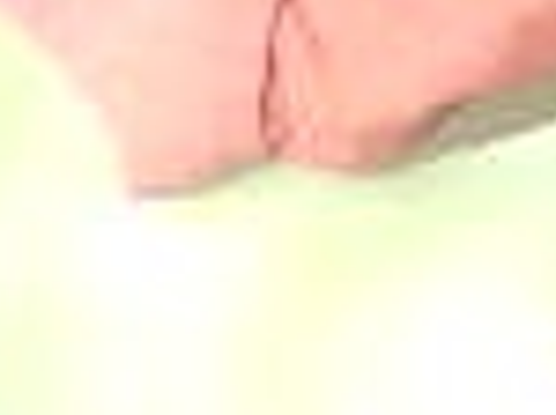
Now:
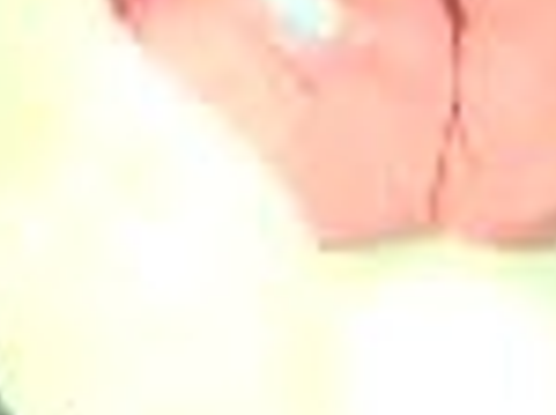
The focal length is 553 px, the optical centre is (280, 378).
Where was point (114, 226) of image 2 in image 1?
[6, 344]
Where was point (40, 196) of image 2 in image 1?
out of view
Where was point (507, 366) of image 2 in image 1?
out of view
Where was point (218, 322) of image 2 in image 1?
out of view
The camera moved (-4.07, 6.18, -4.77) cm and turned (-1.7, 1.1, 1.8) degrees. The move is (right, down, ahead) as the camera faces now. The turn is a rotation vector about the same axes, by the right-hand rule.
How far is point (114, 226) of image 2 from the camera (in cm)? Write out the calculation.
In image 1: (6, 344)
Lens distortion: too large to triangulate
Estimated depth ≈ 27.6 cm
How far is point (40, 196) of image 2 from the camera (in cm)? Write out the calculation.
In image 1: out of view, so can't triangulate
Estimated depth ≈ 30.2 cm
